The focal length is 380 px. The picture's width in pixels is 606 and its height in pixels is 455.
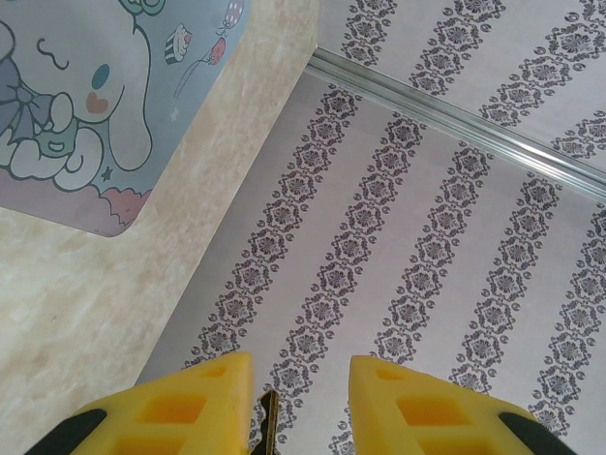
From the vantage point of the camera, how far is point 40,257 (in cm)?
23.4

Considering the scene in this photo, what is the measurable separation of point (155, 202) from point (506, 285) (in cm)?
59.2

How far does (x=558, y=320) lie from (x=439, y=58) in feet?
1.588

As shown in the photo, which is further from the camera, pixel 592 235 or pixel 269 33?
pixel 592 235

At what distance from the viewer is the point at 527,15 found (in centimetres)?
48.4

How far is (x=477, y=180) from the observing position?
698 millimetres

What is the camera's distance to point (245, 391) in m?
0.081

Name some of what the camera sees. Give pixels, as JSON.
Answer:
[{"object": "key", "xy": [269, 428]}]

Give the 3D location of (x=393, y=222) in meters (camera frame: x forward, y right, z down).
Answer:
(0.679, 0.160, -0.009)

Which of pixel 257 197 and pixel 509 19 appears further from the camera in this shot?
pixel 257 197

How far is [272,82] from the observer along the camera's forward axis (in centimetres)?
52.0

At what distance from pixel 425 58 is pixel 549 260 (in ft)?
1.348

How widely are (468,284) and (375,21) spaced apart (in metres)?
0.459

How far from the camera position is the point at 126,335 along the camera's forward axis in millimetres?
426

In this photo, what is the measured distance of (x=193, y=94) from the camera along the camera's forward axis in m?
0.169

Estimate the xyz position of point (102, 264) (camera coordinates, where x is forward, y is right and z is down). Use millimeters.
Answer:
(308, -165, 31)

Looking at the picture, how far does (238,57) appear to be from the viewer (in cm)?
38.0

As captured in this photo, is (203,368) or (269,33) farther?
(269,33)
